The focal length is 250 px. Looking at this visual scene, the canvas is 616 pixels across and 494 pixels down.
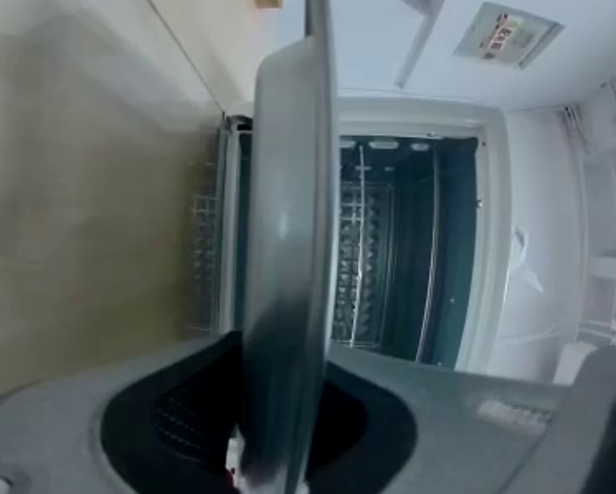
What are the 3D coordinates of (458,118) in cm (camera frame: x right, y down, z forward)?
(12.8, -9.9, 18.0)

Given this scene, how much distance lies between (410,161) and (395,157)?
0.061ft

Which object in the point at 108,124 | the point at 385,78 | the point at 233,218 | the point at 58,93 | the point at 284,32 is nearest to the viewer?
the point at 58,93

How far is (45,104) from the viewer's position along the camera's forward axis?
53 millimetres

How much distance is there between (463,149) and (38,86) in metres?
0.290

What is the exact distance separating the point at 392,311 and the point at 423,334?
174mm

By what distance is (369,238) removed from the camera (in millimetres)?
433

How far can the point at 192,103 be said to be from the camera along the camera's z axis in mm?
169

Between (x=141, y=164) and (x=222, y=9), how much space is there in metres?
0.234

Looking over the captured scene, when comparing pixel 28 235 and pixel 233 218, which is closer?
pixel 28 235

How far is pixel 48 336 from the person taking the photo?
0.070 m

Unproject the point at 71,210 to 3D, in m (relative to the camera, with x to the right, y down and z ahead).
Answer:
(-0.102, -0.013, 0.078)

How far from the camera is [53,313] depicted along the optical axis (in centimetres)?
7.2

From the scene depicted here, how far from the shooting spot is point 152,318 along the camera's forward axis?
0.148m

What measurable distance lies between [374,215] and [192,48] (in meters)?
0.360

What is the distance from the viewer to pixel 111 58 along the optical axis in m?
0.080

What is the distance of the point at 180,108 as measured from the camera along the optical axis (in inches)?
6.06

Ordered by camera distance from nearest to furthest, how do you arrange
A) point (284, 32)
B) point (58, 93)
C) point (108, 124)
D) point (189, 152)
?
point (58, 93), point (108, 124), point (189, 152), point (284, 32)

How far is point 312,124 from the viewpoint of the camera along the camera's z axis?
0.061 meters

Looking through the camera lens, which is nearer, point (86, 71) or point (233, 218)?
point (86, 71)

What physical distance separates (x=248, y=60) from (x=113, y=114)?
1.002 feet

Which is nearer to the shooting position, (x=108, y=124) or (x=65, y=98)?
(x=65, y=98)

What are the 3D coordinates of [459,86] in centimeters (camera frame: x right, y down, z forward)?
(112.7, -106.4, 147.0)
